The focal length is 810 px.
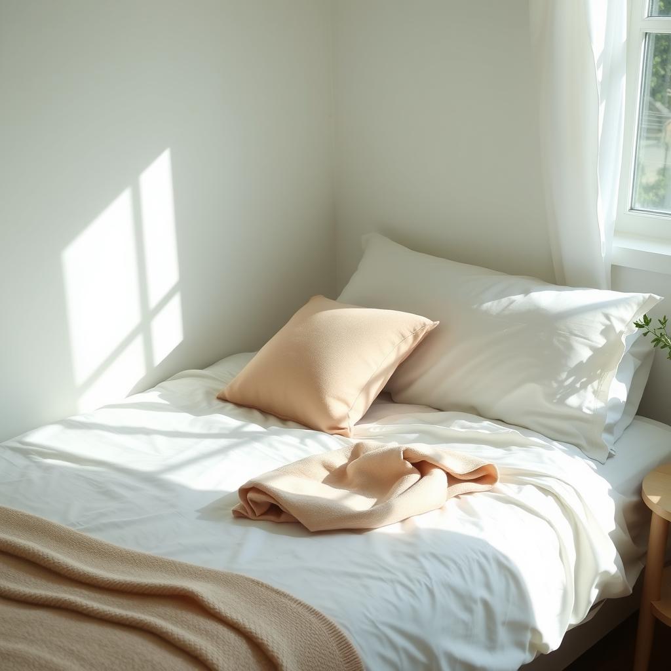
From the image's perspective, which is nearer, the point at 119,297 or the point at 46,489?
the point at 46,489

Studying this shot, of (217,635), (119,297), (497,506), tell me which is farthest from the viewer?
(119,297)

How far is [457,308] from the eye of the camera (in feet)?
7.64

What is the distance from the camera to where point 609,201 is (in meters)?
2.24

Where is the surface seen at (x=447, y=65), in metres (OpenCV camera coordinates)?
(0.36, -0.86, 2.59)

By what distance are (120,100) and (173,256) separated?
19.7 inches

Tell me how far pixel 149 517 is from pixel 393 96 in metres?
1.69

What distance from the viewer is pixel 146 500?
1.83m

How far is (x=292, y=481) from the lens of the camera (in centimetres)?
179

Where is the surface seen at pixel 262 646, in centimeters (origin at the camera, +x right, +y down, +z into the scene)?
(-12, 51, 132)

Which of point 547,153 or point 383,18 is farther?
point 383,18

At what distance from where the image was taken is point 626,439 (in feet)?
7.00

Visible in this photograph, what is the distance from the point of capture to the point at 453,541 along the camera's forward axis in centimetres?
163

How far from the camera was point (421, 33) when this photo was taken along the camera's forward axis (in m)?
2.63

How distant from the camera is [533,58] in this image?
90.5 inches

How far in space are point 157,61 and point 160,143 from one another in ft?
0.78

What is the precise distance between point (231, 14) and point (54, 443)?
143cm

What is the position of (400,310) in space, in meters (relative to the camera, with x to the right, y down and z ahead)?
(0.20, -0.07, 2.44)

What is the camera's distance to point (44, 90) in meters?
2.17

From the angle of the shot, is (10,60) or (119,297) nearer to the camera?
(10,60)

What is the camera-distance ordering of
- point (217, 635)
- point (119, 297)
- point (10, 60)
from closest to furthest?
point (217, 635), point (10, 60), point (119, 297)

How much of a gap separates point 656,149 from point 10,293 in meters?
1.84

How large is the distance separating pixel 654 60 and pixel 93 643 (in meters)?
2.01
